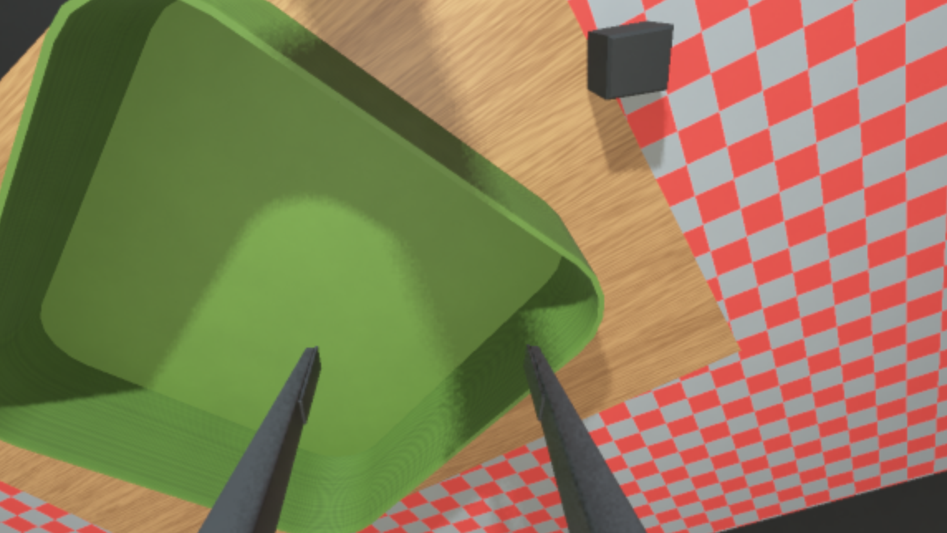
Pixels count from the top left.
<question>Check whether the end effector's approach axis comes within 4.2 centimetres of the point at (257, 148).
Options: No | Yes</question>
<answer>No</answer>
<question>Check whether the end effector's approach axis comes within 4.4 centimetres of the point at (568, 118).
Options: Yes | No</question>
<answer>No</answer>
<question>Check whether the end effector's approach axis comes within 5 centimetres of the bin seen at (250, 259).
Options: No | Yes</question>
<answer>No</answer>
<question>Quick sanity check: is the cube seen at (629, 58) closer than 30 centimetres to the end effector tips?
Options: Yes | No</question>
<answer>Yes</answer>
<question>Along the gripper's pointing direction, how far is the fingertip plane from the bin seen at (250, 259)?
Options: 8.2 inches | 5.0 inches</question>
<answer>5.0 inches</answer>
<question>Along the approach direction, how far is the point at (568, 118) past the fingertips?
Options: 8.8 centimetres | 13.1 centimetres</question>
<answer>13.1 centimetres</answer>
